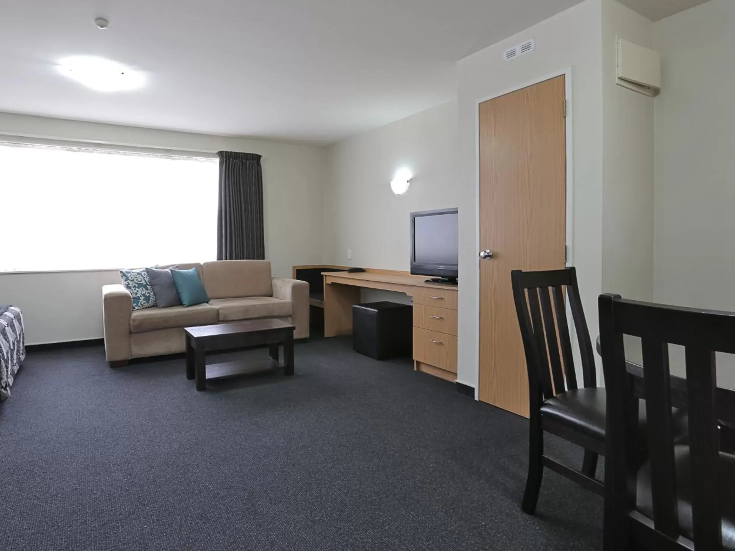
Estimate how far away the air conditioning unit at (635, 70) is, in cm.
251.6
